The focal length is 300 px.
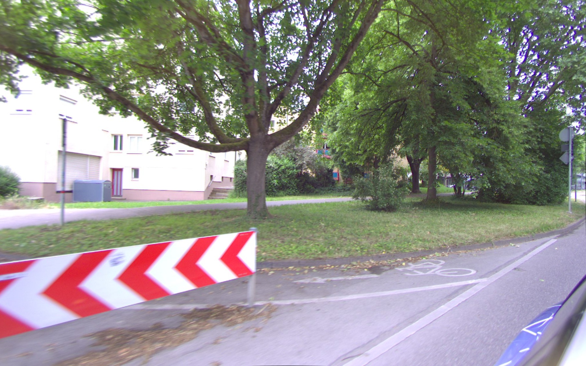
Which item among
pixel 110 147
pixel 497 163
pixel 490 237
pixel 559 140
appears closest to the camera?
pixel 490 237

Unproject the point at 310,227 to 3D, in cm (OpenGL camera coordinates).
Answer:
(57, -120, -797)

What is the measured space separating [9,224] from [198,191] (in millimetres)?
13456

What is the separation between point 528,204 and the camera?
51.8ft

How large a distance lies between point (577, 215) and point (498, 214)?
4.32 m

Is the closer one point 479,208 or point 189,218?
point 189,218

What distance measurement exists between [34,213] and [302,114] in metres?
10.1

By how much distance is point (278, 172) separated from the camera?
24.4 m

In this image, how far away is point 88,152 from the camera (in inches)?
815

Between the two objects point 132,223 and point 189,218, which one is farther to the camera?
point 189,218

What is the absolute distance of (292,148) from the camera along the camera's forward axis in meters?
26.4

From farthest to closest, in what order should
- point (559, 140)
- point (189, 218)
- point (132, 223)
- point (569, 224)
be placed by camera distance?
1. point (559, 140)
2. point (569, 224)
3. point (189, 218)
4. point (132, 223)

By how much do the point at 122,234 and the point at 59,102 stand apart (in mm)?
16358

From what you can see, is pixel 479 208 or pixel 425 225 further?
pixel 479 208

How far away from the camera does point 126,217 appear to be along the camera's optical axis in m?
9.77

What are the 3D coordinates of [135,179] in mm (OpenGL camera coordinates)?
(-11495, -29, -22615)

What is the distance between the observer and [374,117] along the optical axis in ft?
53.0

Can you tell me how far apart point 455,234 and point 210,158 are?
1906cm

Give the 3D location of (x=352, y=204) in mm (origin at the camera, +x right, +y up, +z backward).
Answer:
(3073, -1160, -14688)

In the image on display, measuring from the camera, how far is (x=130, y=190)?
22.7m

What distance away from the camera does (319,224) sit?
8.24 meters

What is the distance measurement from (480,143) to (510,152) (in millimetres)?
1608

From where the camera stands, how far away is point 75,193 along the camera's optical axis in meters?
19.5
